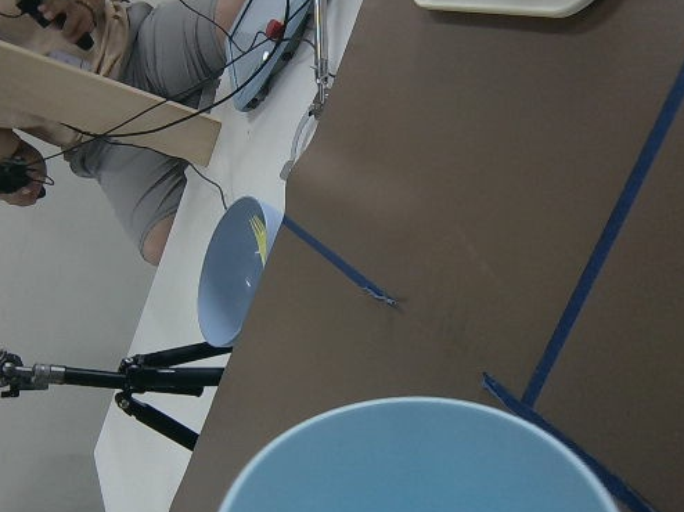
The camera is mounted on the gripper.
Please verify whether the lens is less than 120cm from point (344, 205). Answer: Yep.
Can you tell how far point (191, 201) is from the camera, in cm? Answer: About 128.1cm.
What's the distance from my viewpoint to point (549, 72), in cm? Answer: About 43.4cm.
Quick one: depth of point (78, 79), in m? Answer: About 1.126m.
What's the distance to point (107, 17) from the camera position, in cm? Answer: About 153.4cm.
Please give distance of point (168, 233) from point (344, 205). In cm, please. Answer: About 86.8cm.
